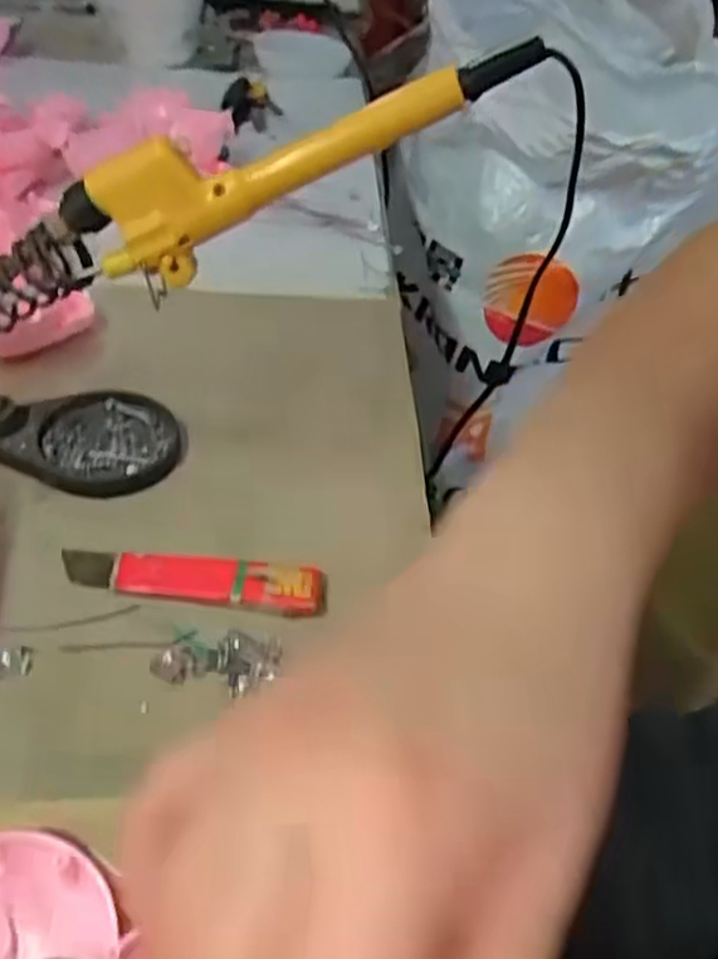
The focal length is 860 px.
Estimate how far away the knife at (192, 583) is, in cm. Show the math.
Edge pixels: (64, 566), (325, 594)
Real size across the view ≈ 10.7 cm
Size in the image = √((325 − 64)² + (594 − 566)²) = 262 px
Depth = focal length × real size / size in the image = 860 × 10.7 / 262 = 35.1 cm
